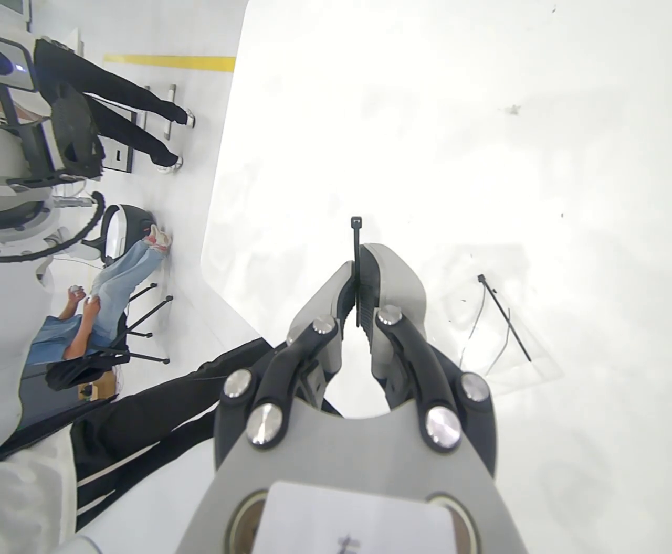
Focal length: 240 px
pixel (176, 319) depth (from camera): 2.19 m
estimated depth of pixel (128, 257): 1.95 m
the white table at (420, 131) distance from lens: 0.26 m
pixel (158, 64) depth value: 2.27 m
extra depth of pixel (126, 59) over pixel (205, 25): 0.98 m
